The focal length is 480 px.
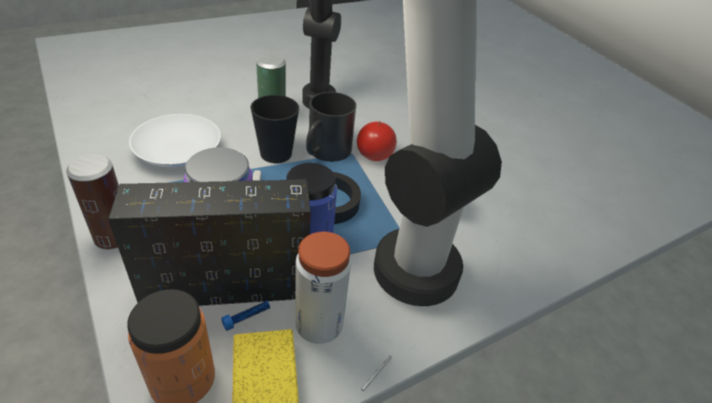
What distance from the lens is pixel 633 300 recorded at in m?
1.572

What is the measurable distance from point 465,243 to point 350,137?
27.9 centimetres

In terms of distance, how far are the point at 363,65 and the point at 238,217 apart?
0.747 meters

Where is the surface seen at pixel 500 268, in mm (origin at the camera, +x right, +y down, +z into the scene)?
(218, 100, 725)

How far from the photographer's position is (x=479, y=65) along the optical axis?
1.241 metres

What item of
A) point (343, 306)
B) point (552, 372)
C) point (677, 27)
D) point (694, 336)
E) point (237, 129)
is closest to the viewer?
point (677, 27)

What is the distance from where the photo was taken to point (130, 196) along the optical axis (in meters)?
0.534

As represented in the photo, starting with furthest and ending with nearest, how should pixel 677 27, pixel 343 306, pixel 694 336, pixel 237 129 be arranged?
pixel 694 336, pixel 237 129, pixel 343 306, pixel 677 27

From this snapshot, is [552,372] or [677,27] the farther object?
[552,372]

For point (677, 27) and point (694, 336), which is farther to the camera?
point (694, 336)

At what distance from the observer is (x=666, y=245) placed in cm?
79.9

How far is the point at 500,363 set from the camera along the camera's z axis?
4.442 ft

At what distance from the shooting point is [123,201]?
1.734ft

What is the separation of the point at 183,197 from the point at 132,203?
5.3 cm

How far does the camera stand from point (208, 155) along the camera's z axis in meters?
0.649

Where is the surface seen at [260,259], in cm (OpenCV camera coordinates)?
(-11.5, 7.0, 58.3)

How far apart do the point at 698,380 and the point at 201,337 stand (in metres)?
1.486

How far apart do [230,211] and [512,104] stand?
31.16 inches

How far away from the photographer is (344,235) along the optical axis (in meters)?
0.744

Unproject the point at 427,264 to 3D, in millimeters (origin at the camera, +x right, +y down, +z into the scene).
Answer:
(94, 82, 635)

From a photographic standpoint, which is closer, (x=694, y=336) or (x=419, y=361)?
(x=419, y=361)

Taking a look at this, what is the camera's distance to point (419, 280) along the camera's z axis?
0.646 metres

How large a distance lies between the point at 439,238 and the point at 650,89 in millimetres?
955
